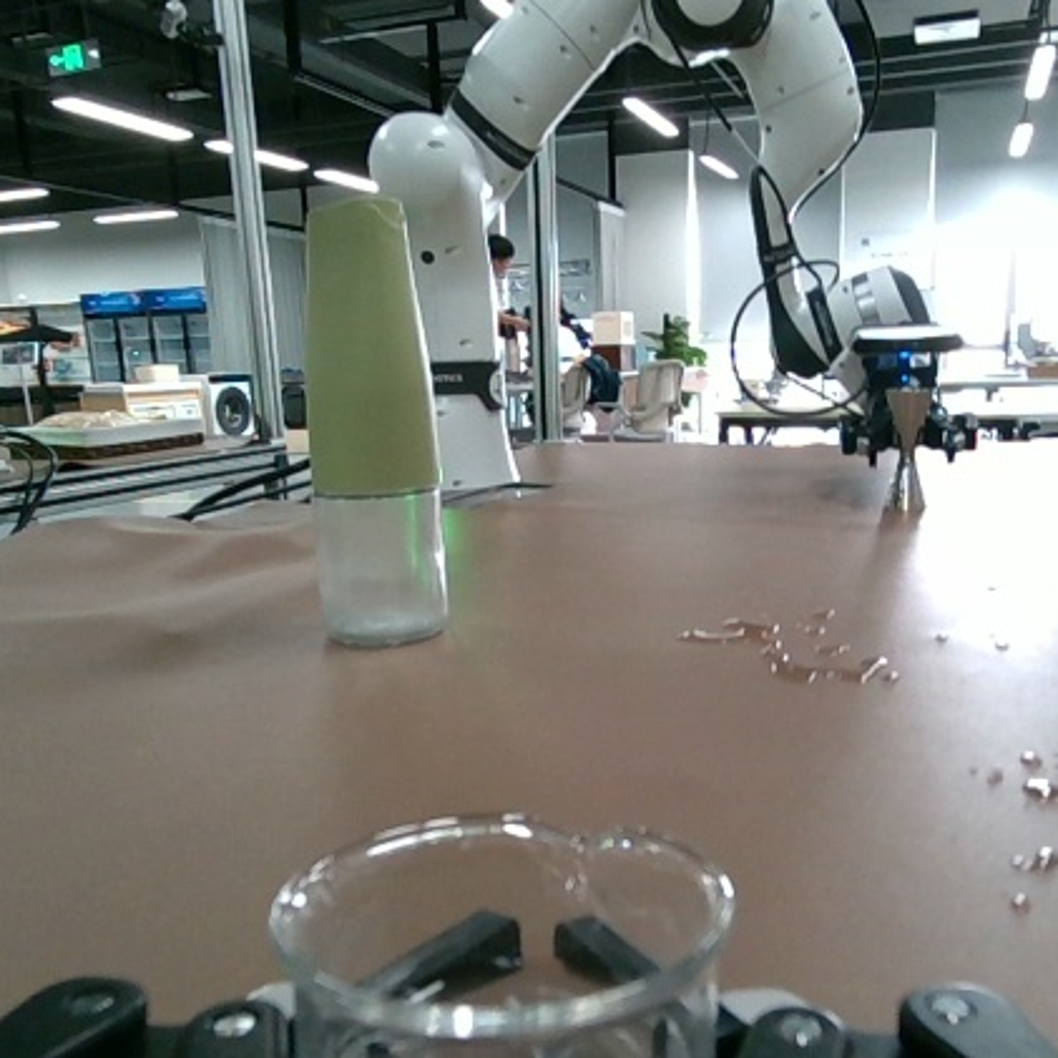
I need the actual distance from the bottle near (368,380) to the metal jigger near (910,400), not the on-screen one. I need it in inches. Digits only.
24.5
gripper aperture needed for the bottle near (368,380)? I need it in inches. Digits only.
2.6
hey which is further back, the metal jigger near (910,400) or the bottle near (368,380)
metal jigger
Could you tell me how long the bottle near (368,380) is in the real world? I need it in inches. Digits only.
9.2
